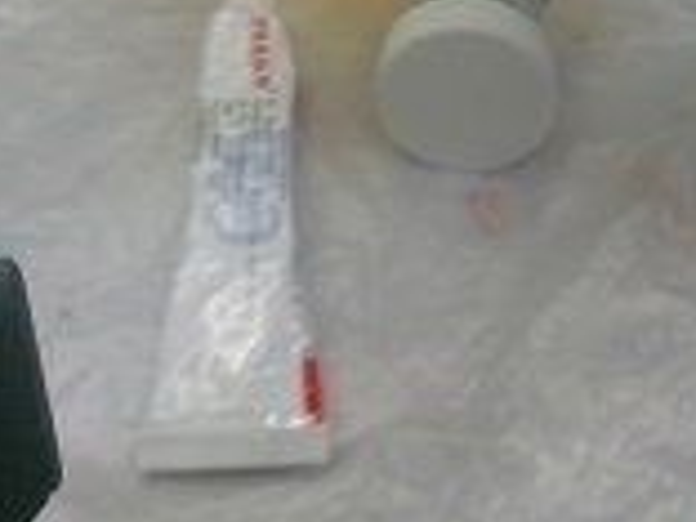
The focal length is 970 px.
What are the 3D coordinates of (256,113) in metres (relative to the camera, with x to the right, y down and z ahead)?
(-0.019, -0.032, 0.222)

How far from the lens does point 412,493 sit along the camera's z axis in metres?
0.176

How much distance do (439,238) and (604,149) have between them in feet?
0.175

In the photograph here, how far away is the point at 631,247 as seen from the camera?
8.55 inches

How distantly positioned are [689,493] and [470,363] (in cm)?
5.0

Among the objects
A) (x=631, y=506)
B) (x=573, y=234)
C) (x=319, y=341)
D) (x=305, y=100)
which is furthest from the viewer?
(x=305, y=100)

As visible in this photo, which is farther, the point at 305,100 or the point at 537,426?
the point at 305,100

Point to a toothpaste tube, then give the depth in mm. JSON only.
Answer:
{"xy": [247, 238], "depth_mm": 203}

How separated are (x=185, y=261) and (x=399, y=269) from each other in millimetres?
44

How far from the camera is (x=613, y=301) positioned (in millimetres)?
206

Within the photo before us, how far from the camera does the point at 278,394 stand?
0.185 metres

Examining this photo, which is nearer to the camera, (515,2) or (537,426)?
(537,426)

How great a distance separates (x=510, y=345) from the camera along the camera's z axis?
19.8cm

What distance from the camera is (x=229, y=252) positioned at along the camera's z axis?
202mm

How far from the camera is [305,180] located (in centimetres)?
22.8

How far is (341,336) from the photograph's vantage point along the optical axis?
7.84 inches

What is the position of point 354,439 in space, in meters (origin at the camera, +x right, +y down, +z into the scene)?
(0.002, 0.034, 0.183)

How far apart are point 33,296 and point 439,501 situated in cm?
9.2
